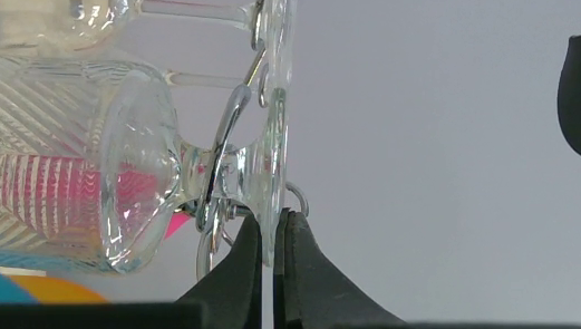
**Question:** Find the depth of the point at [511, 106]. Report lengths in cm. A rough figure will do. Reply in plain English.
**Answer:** The depth is 74 cm.

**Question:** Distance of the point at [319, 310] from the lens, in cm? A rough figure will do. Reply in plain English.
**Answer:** The point at [319, 310] sits about 8 cm away.

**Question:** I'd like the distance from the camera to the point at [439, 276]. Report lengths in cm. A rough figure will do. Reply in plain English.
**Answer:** Approximately 78 cm.

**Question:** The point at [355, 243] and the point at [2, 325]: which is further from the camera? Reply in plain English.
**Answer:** The point at [355, 243], it's more distant.

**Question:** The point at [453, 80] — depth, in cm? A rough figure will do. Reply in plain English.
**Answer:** Somewhere near 73 cm.

